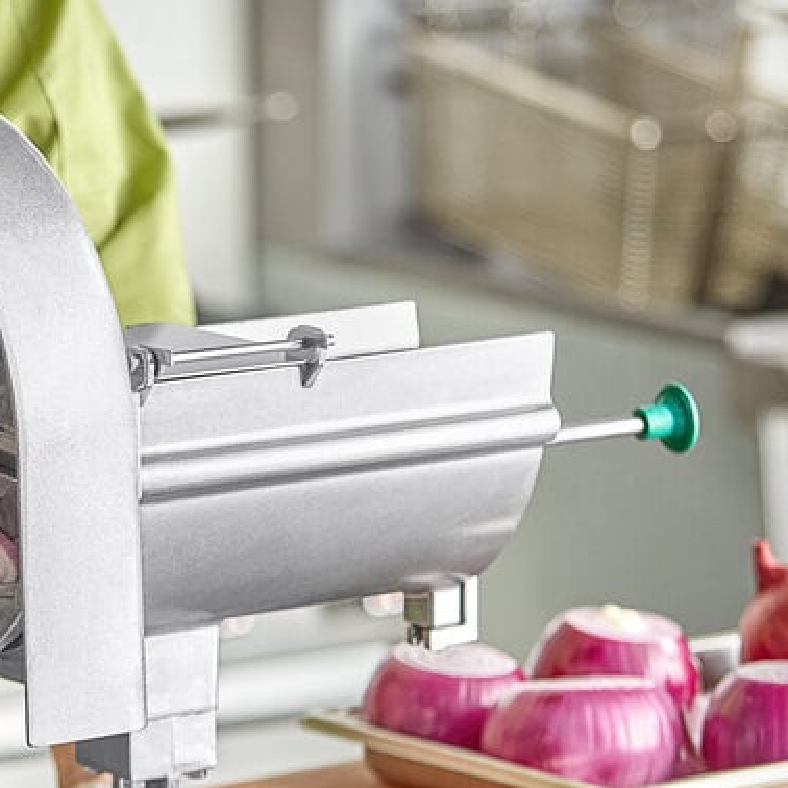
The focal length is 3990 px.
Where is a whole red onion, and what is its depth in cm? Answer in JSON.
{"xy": [588, 728], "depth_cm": 183.4}
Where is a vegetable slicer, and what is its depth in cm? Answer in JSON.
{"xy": [94, 472], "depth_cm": 147.7}
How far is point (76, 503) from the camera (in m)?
1.475
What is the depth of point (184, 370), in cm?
155.2
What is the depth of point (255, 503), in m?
1.574
